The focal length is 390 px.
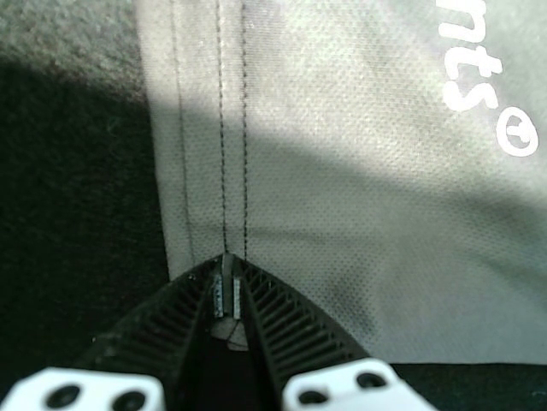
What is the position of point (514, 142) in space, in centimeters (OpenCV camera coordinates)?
(8.4, -1.9, 13.0)

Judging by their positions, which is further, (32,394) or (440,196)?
(440,196)

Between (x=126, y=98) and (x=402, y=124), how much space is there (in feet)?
0.285

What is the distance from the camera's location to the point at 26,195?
126 mm

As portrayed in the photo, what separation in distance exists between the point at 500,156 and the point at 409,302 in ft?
0.187

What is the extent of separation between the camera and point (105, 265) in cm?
13.2

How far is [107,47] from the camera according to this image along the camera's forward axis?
0.381ft

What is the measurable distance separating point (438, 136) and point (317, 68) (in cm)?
4.5

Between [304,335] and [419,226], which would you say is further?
[419,226]

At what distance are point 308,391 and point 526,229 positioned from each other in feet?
0.342

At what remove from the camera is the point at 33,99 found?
11.9 cm

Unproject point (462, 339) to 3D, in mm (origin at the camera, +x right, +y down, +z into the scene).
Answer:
(71, 50, 140)

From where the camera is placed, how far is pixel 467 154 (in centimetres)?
12.7

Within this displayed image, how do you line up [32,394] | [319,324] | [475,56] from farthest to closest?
[475,56]
[319,324]
[32,394]

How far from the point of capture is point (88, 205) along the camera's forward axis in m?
0.126

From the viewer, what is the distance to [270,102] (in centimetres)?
11.9

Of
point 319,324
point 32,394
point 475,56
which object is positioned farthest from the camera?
point 475,56

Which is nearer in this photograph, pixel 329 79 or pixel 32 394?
pixel 32 394

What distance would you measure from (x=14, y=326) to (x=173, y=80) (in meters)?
0.103

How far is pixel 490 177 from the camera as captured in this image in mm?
128

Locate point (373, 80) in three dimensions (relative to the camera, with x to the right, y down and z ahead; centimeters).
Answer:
(3.5, -3.8, 12.3)

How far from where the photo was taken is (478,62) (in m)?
0.128
